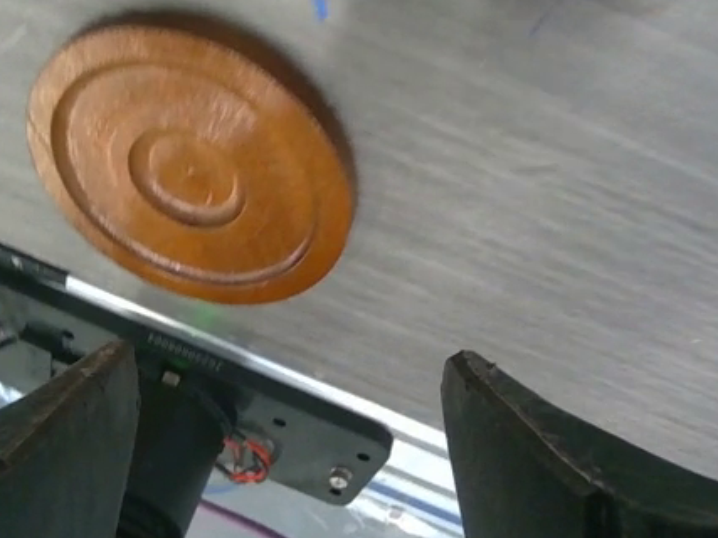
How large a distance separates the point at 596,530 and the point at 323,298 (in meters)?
0.202

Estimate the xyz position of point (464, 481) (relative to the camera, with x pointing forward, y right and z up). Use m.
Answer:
(0.128, 0.018, -0.037)

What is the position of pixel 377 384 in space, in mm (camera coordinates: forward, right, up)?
(300, 7, -47)

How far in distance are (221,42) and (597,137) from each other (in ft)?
0.342

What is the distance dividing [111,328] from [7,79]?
0.116 m

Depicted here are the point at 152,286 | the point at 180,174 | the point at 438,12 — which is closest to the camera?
the point at 438,12

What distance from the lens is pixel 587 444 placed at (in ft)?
0.307

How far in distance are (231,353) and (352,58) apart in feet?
0.513

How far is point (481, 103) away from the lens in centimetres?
19.9

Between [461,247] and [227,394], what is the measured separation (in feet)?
0.441

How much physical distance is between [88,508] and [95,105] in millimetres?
144

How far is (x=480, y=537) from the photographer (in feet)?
0.387

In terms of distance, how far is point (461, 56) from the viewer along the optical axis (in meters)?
0.191

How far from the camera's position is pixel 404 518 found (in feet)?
1.222

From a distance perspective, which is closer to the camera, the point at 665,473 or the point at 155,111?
the point at 665,473

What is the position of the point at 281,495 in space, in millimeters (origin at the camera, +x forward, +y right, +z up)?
(385, -42, -120)

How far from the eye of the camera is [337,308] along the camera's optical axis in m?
0.272

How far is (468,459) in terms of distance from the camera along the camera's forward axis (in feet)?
0.414

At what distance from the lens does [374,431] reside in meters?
0.320

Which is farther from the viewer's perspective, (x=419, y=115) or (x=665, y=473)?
(x=419, y=115)

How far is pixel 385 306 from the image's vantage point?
266 millimetres

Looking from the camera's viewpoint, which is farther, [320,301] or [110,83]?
[320,301]

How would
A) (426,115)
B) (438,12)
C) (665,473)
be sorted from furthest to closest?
(426,115) → (438,12) → (665,473)
